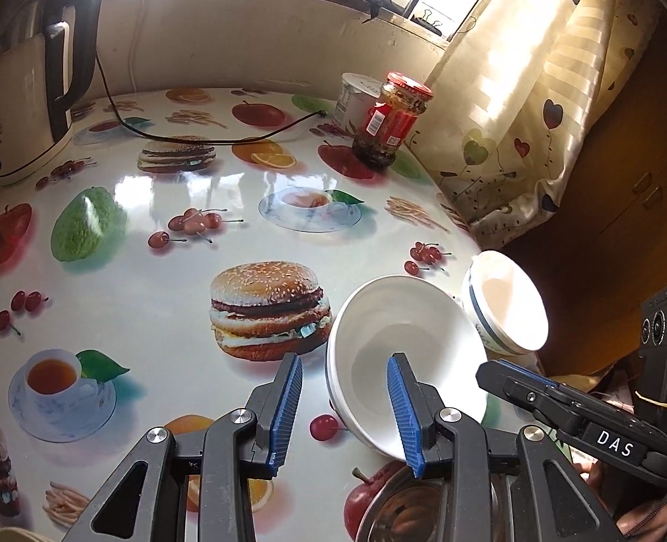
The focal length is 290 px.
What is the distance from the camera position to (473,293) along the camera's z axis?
0.227 metres

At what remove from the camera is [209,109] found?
0.346 m

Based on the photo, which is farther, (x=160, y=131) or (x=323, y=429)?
(x=160, y=131)

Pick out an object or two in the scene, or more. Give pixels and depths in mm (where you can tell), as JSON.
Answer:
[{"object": "white tub", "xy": [355, 101], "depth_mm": 368}, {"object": "electric kettle", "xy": [27, 94]}]

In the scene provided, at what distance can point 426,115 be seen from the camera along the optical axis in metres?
0.485

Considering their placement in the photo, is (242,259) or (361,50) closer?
(242,259)

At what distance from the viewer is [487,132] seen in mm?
430

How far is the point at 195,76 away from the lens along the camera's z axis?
14.55 inches

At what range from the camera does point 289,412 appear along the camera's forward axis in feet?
0.287

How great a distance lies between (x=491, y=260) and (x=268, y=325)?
0.223m

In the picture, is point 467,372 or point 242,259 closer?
point 467,372

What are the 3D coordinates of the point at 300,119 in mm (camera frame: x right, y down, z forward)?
(-54, -242, 406)

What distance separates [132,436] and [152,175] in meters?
0.242

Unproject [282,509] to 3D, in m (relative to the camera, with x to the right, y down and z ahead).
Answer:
(-0.034, 0.149, 0.131)

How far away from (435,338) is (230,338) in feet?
0.453

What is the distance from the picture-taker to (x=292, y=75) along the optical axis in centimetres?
44.5

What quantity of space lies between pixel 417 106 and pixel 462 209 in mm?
297

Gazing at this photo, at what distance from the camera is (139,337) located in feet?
0.528
